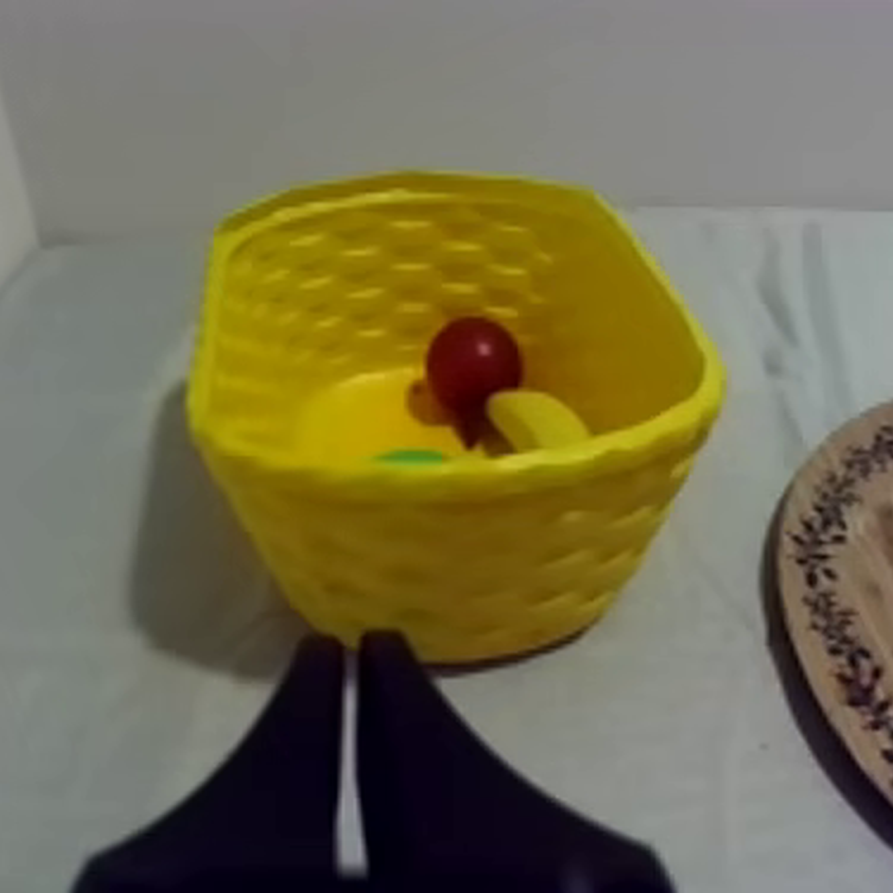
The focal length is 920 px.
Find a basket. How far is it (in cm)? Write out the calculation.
Position in the image: (473, 556)
Edges: (191, 373), (692, 456)
Span in the image = √((692 - 191)² + (456 - 373)²) = 508 px
Physical span ≈ 18.5 cm
Depth = focal length · physical span / span in the image = 920 · 18.5 / 508 = 33.5 cm
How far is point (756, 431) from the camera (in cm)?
44.1
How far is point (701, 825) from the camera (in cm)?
28.1
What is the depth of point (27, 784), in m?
0.332
